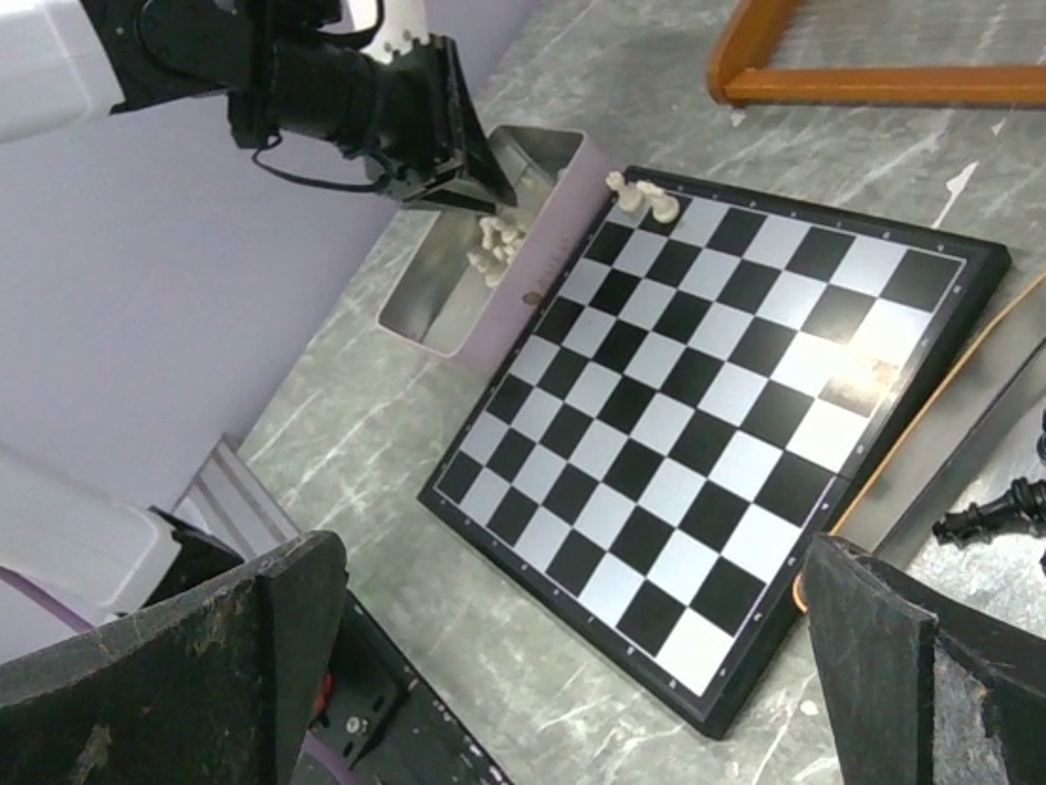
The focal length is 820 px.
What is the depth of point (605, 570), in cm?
46.0
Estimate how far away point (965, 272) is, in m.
0.410
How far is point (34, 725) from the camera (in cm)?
6.8
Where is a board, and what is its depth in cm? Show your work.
Location: (741, 340)
Opposite edges: (567, 622), (823, 208)
Size in pixels = √((823 - 567)² + (622 - 208)²) = 487 px
True size ≈ 28.0 cm
Depth = focal length × true size / size in pixels = 820 × 28.0 / 487 = 47.1 cm
